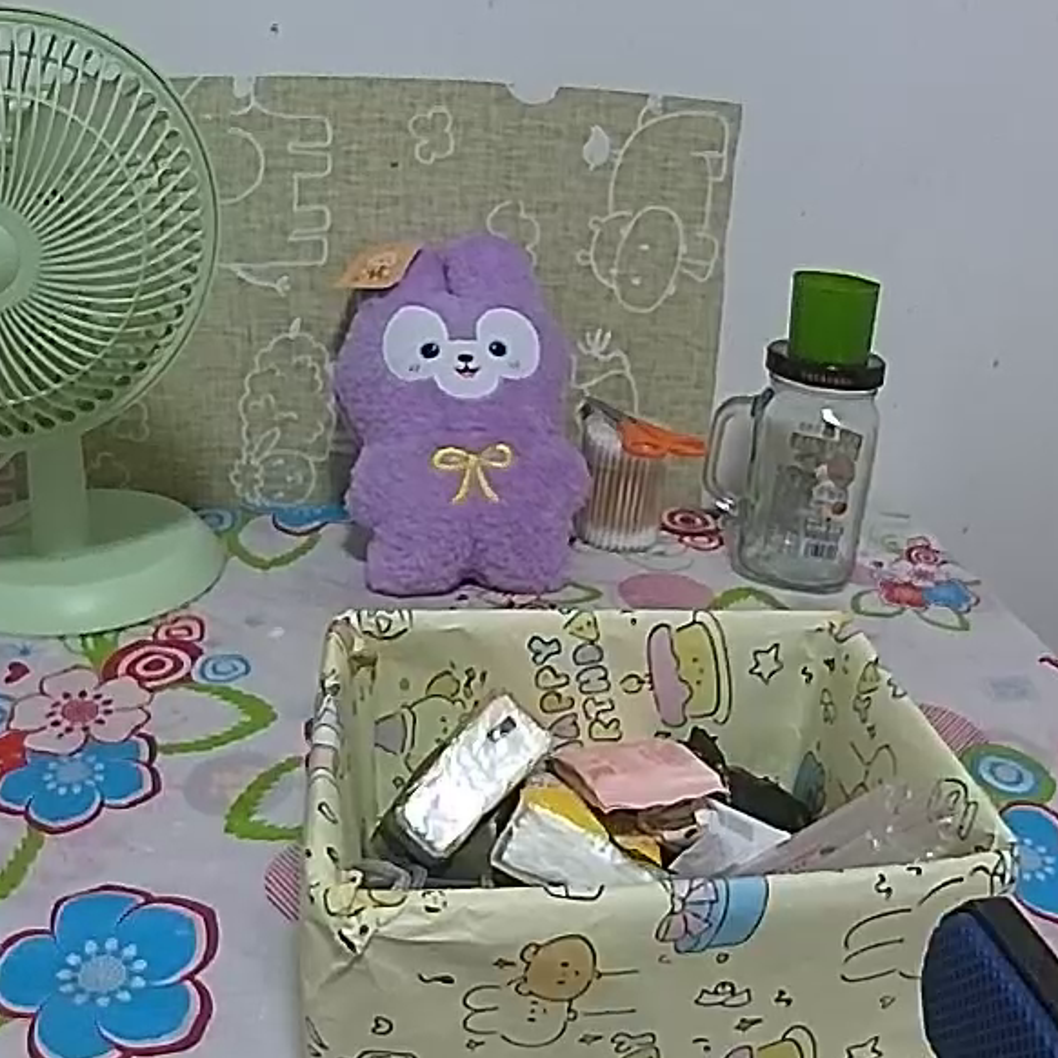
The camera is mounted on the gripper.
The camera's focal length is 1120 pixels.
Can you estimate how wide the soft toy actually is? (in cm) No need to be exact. 12
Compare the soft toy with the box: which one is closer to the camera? box
